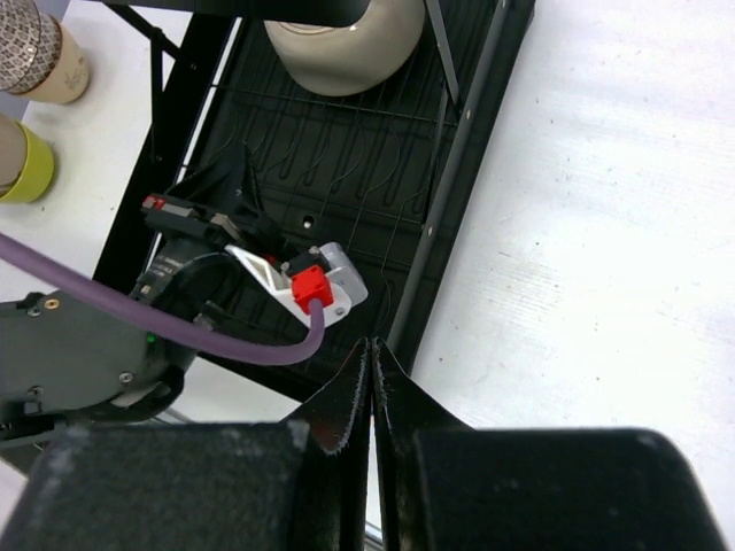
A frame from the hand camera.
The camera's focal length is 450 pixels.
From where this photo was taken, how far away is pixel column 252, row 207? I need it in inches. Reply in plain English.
About 11.9 in from the camera.

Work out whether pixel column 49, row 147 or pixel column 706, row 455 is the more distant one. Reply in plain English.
It would be pixel column 49, row 147.

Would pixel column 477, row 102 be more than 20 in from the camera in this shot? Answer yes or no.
No.

